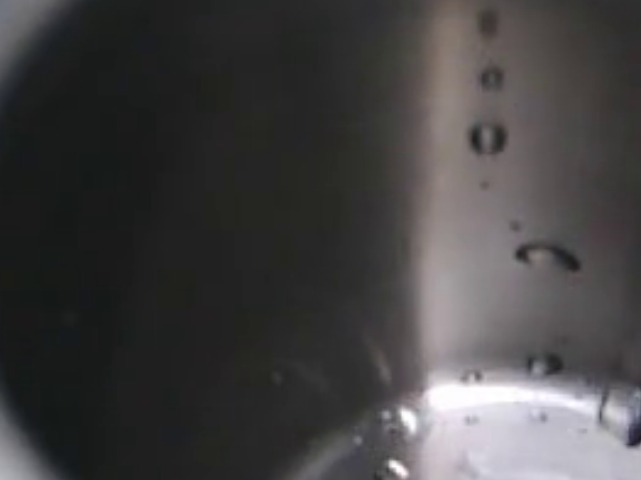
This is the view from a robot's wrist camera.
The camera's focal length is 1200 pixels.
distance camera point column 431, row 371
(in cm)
14.1
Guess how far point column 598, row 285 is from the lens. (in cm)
13.4
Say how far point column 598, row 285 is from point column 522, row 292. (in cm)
0.9
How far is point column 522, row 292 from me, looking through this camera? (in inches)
5.4
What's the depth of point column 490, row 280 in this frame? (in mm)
137
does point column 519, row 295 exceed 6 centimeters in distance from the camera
Yes
